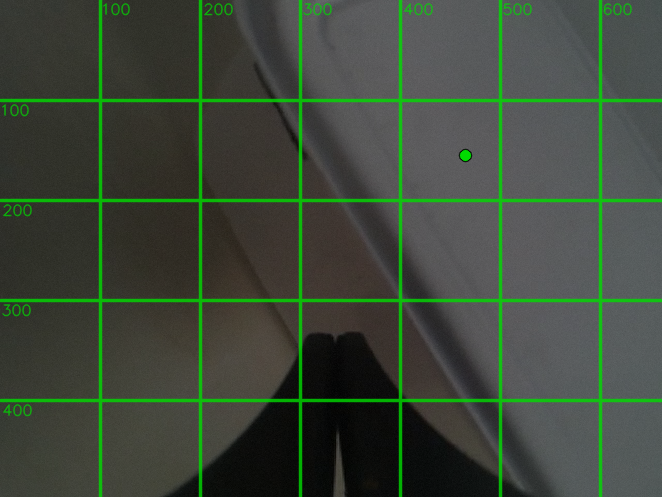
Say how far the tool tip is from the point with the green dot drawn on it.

The point with the green dot drawn on it lies roughly 6.1 centimetres from the fingertips.

